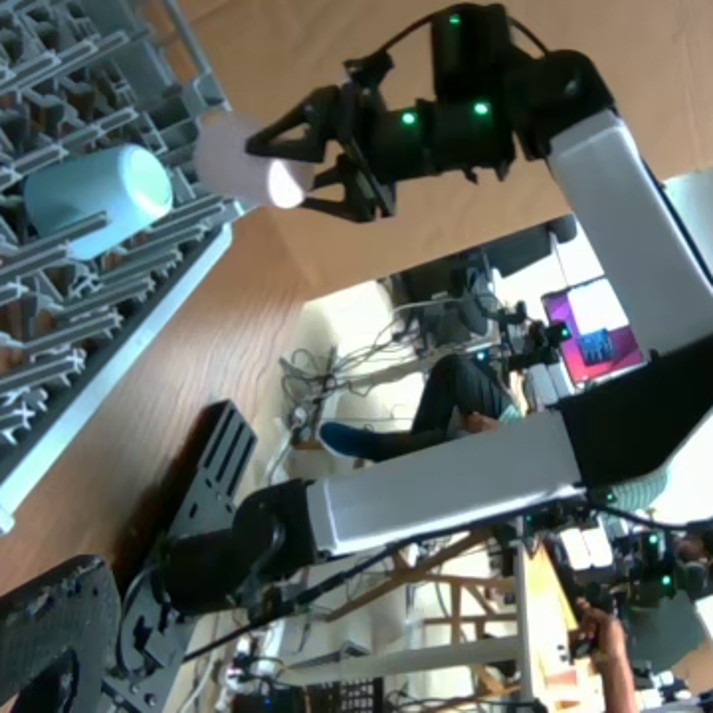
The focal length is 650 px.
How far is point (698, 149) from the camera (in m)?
0.827
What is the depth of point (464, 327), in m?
2.902
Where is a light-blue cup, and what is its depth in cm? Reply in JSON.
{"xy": [111, 181], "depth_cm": 46.5}
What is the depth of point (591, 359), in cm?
297.1
